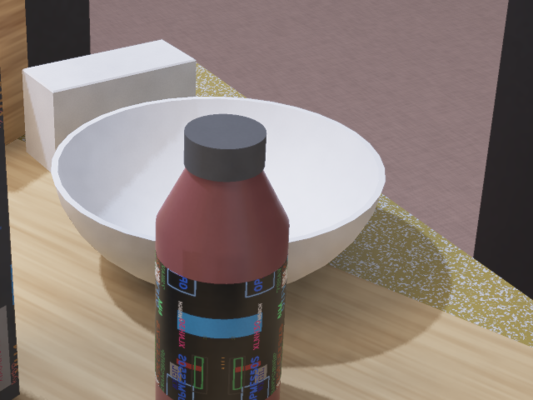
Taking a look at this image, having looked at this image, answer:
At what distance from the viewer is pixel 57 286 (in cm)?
59.5

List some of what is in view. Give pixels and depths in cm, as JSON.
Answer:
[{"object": "bottle", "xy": [221, 269], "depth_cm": 46.4}]

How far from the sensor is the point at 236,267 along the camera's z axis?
46.4 cm

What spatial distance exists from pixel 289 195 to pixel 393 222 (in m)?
0.056

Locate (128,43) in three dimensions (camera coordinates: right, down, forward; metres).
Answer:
(-0.278, -0.315, 2.590)

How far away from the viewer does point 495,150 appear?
1.048 meters

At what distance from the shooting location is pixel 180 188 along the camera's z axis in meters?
0.470

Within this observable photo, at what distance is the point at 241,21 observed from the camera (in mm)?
2731

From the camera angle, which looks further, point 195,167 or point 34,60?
point 34,60

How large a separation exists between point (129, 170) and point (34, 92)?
2.99 inches

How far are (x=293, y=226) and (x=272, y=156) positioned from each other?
0.045 meters

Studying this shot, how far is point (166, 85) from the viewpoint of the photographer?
708 millimetres

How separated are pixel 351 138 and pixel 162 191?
10.1 cm

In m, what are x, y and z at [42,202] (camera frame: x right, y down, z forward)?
(-0.116, 0.001, 0.666)

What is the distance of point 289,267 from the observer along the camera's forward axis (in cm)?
55.5

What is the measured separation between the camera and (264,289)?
1.558ft

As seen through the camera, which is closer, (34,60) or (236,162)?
(236,162)

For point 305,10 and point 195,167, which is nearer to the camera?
point 195,167
